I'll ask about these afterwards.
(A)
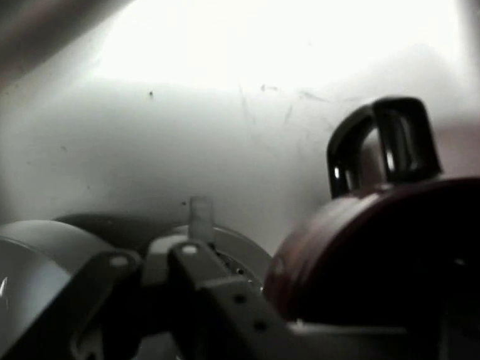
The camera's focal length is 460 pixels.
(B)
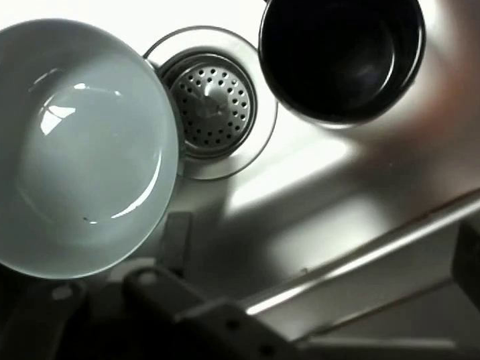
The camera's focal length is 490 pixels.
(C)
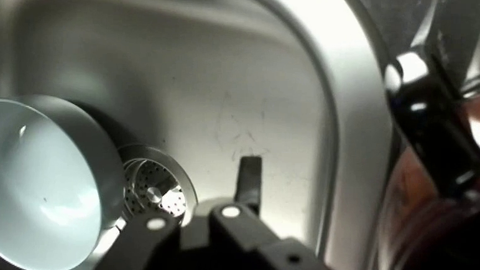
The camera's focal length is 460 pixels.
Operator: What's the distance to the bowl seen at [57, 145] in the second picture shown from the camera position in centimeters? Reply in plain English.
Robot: Somewhere near 39.3 centimeters.
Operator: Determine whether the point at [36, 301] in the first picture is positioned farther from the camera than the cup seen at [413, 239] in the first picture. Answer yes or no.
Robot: Yes
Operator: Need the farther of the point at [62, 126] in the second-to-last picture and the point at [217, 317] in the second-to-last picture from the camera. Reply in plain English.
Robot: The point at [62, 126] in the second-to-last picture is the farther one.
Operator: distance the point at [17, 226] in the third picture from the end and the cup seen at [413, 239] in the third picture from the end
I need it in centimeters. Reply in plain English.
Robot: That's roughly 21.8 centimeters.
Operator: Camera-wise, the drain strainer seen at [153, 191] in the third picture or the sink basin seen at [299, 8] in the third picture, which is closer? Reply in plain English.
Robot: The sink basin is nearer.
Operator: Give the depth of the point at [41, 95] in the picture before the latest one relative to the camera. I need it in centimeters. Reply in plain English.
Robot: 38.1 centimeters.
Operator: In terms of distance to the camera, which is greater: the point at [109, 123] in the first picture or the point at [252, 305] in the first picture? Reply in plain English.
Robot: I'd go with the point at [109, 123] in the first picture.
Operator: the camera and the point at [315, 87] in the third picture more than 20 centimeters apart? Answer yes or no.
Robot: Yes
